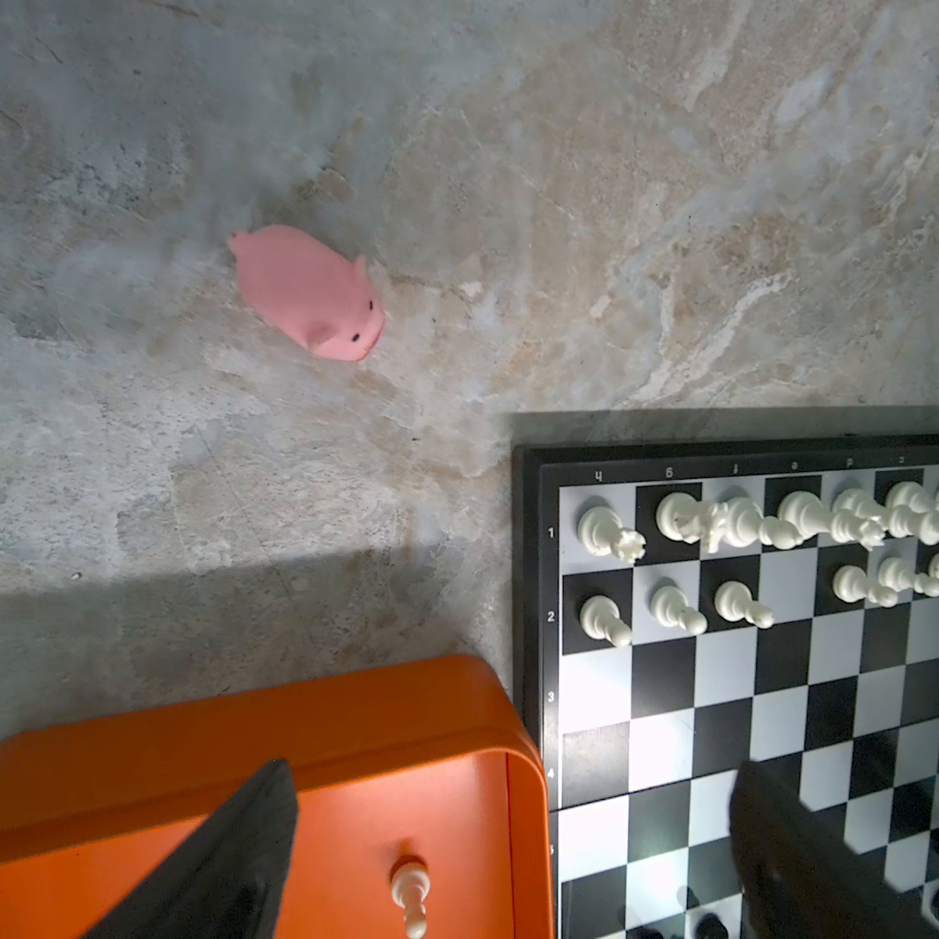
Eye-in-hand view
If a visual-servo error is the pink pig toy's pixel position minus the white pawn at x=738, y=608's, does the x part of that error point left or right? left
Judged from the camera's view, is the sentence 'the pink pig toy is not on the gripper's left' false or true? false
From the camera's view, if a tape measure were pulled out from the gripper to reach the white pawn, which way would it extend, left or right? right
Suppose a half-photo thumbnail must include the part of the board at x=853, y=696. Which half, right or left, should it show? right
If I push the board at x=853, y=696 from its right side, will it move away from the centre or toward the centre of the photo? toward the centre
